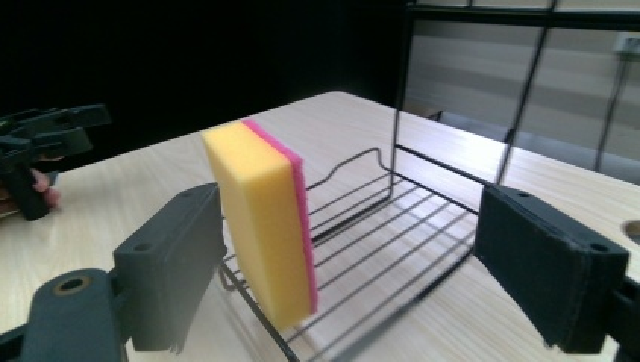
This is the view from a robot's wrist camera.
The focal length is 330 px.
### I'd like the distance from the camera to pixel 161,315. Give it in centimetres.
6.6 cm.

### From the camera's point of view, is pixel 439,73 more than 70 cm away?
Yes.

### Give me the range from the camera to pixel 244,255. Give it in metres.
0.187 m.

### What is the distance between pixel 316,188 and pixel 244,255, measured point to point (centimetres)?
20.4 cm.

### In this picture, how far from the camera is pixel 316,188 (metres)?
0.385 m.

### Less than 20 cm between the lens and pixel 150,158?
No.

